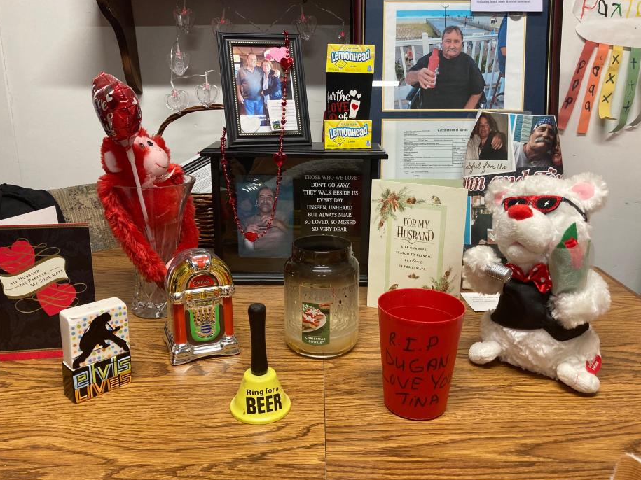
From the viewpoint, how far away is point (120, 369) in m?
0.77

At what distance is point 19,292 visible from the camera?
2.67 ft

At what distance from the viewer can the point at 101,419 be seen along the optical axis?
2.28ft

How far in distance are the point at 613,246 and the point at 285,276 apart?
1207 millimetres

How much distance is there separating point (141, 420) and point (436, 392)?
39cm

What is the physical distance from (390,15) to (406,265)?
65 cm

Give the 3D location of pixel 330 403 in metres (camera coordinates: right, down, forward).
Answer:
(0.01, 0.23, 0.73)

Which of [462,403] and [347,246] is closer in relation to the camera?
[462,403]

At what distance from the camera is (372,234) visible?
3.39 ft

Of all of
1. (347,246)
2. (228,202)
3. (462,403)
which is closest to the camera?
(462,403)

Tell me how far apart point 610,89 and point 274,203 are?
3.29 feet

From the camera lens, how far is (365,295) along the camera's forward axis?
3.67ft

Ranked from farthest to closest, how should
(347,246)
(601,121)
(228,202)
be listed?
(601,121) > (228,202) > (347,246)

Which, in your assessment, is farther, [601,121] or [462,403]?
[601,121]

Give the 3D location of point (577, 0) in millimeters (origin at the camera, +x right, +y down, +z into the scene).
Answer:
(690, -644, 1393)

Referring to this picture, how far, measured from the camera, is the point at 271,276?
1.18m

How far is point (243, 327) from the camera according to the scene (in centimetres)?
96

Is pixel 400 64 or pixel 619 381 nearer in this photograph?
pixel 619 381

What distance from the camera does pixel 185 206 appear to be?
102cm

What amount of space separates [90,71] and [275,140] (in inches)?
30.8

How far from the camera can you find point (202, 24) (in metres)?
1.48

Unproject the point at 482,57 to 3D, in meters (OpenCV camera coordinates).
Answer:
(0.40, -0.45, 1.28)

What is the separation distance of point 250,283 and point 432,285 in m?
0.41
